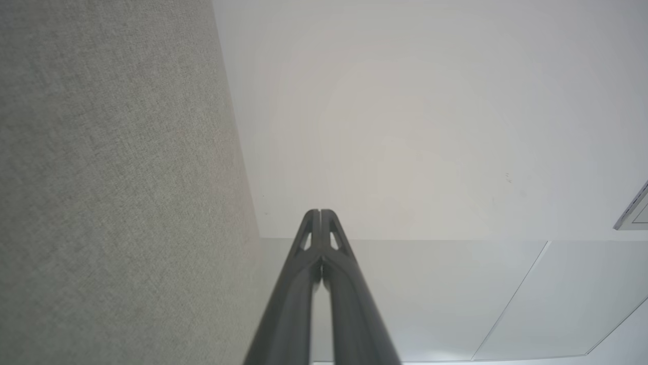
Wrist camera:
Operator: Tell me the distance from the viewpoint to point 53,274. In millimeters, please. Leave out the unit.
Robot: 118
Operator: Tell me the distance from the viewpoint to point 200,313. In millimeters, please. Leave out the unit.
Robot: 253
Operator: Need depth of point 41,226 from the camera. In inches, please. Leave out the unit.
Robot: 4.4
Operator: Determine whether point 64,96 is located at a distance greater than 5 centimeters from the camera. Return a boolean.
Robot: True
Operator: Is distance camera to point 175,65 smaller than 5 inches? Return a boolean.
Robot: False
